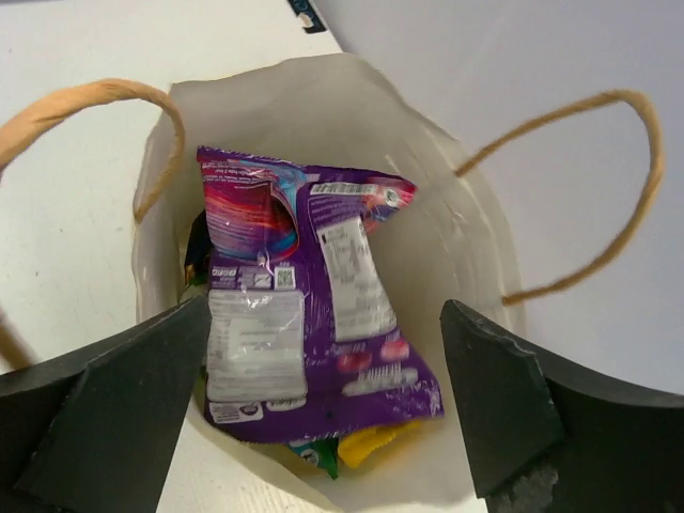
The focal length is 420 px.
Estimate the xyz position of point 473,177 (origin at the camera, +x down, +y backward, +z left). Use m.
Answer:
(-0.050, -0.246, -0.078)

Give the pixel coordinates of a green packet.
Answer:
(322, 461)

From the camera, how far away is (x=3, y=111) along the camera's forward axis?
0.437 meters

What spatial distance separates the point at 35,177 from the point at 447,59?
44.9 cm

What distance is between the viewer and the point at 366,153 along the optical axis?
0.931ft

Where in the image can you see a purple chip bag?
[311,310]

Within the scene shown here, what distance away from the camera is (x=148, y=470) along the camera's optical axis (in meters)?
0.104

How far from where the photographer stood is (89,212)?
42.2 cm

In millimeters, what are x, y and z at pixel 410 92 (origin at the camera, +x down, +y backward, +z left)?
(-214, -523, -86)

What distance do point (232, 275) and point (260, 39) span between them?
1.585 feet

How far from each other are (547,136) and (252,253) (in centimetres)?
31.6

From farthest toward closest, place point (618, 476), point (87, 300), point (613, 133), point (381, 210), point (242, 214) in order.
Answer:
point (87, 300), point (613, 133), point (381, 210), point (242, 214), point (618, 476)

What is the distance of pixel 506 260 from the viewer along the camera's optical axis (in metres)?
0.235

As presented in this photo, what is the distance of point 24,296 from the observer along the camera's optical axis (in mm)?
379

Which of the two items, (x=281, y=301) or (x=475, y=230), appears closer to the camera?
(x=281, y=301)

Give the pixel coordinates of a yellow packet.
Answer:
(374, 440)

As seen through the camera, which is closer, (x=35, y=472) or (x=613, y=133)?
(x=35, y=472)

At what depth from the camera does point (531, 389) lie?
8.4cm

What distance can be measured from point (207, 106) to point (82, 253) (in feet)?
0.925

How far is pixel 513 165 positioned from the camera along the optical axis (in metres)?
0.431
